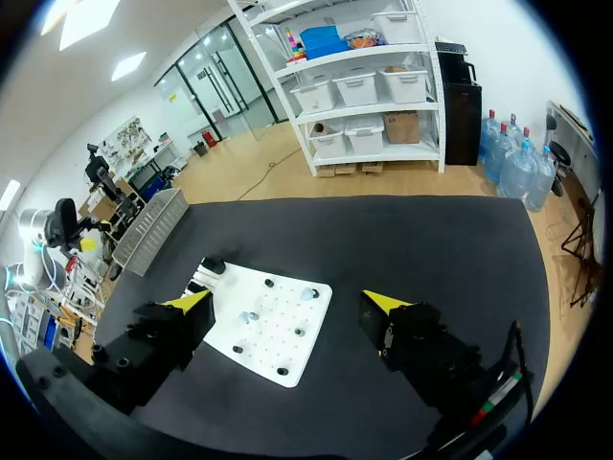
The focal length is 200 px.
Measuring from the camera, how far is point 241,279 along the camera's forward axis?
0.349 m

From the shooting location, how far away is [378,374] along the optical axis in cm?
17.5

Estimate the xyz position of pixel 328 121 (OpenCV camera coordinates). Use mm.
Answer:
(269, -814, 1453)

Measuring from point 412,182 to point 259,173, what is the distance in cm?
163.1

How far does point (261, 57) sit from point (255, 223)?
4.418 feet

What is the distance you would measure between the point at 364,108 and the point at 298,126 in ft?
1.800

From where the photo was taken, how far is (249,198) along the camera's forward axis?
6.564ft

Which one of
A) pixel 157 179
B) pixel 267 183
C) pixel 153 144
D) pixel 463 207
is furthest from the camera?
pixel 153 144

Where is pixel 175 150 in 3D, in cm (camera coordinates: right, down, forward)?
(-273.9, -168.3, 390.3)

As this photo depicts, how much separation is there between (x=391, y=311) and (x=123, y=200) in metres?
2.653

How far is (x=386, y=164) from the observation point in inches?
62.03

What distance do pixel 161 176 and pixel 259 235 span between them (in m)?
3.934

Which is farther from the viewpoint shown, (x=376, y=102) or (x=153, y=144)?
(x=153, y=144)

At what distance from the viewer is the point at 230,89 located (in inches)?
99.49

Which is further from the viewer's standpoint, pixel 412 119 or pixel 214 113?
pixel 214 113

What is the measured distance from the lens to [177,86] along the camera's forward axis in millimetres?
3092

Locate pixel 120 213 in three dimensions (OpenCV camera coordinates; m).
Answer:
(-2.256, -0.134, 1.908)

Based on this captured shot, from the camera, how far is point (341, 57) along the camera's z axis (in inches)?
36.65

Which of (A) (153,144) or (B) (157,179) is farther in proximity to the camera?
(A) (153,144)

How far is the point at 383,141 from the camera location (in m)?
1.499

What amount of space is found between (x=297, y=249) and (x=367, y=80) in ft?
4.121

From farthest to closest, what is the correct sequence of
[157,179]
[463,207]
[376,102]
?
1. [157,179]
2. [376,102]
3. [463,207]

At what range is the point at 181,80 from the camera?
2.968m
